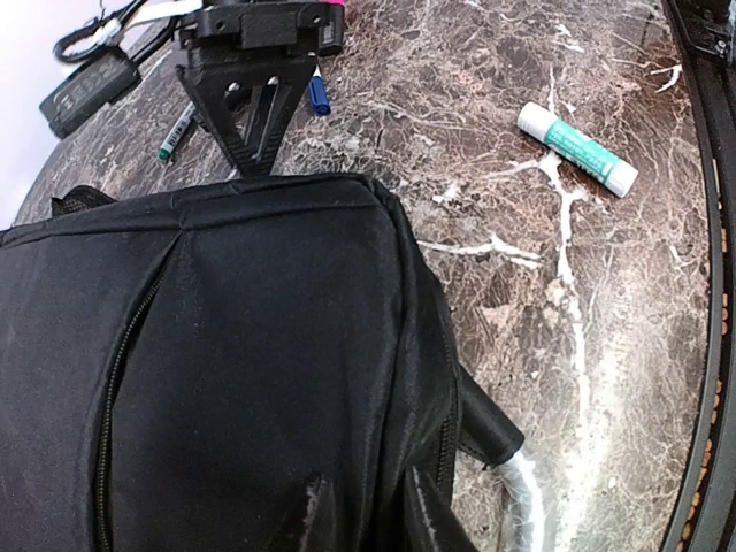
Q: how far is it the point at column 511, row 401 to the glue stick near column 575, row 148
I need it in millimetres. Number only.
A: 149
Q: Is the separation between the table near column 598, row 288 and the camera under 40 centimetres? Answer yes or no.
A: Yes.
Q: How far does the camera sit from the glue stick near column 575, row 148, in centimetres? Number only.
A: 20.1
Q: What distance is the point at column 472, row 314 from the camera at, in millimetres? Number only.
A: 199
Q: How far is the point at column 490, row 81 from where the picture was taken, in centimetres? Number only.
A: 25.7
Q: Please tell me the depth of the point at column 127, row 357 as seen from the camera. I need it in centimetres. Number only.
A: 13.1
